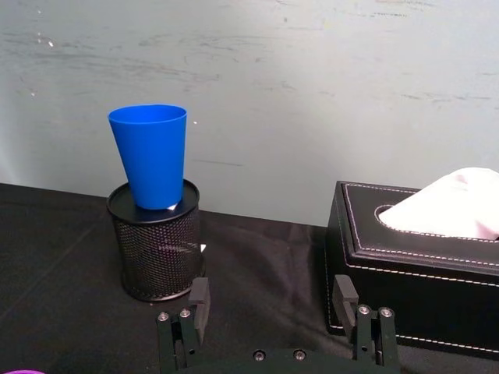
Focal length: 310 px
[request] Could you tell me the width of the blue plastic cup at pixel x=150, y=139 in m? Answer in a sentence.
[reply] The true width of the blue plastic cup at pixel x=150, y=139 is 0.050 m.
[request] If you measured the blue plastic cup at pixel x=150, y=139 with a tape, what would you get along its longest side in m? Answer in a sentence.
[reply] The true length of the blue plastic cup at pixel x=150, y=139, not its pixel size, is 0.094 m.
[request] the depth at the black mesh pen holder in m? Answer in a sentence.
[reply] The range from the camera to the black mesh pen holder is 0.275 m.
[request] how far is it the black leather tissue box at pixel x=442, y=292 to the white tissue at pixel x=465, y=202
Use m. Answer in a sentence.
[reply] distance from the black leather tissue box at pixel x=442, y=292 to the white tissue at pixel x=465, y=202 is roughly 0.083 m
